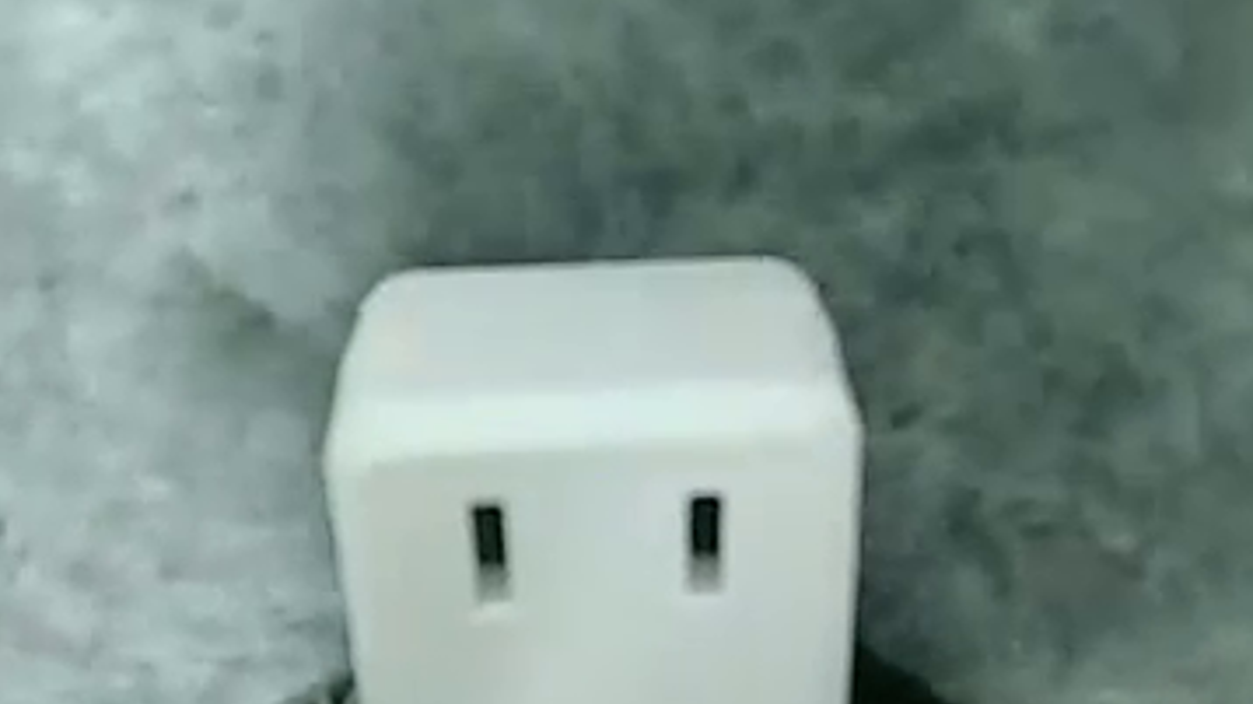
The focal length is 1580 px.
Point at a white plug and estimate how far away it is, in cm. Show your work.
Pixel: (593, 467)
Opposite edges: (356, 651), (853, 637)
Span in pixels = √((853 - 356)² + (651 - 637)²) = 497 px
Physical span ≈ 3.1 cm
Depth = focal length · physical span / span in pixels = 1580 · 3.1 / 497 = 9.9 cm
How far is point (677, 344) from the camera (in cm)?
9.6
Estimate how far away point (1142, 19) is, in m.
0.114
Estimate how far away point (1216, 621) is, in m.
0.136
